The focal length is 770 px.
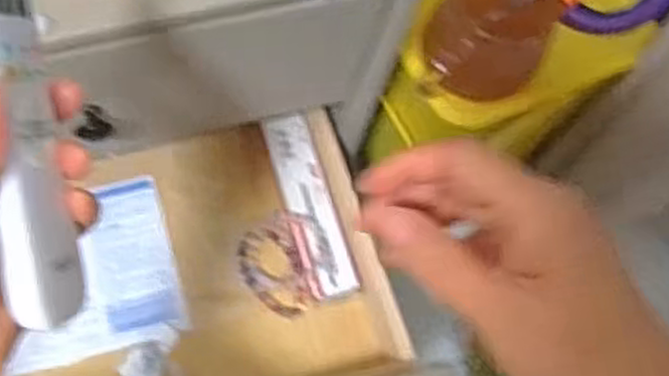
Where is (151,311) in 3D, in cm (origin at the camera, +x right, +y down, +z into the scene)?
(-15.5, 10.3, 62.8)

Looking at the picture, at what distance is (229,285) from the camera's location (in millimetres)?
643

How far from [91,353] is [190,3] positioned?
1.048ft

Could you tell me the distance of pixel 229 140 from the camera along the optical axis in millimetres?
698

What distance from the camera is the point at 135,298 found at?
0.631 meters

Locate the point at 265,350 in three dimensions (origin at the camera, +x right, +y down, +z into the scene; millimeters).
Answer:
(-60, 133, 633)

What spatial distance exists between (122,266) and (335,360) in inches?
7.64

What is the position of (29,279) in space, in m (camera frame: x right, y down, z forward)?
(-0.108, 0.033, 0.258)

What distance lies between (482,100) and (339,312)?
20.8 cm

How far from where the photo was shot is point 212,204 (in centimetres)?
66.9

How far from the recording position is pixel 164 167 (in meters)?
0.683

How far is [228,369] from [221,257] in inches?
3.65

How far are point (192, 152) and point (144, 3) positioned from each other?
27.4 cm

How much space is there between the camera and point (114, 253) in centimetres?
64.4

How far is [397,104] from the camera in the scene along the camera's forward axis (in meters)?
0.726

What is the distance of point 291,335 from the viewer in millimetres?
638

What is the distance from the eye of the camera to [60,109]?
0.284 meters

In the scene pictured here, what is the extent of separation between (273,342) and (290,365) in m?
0.023
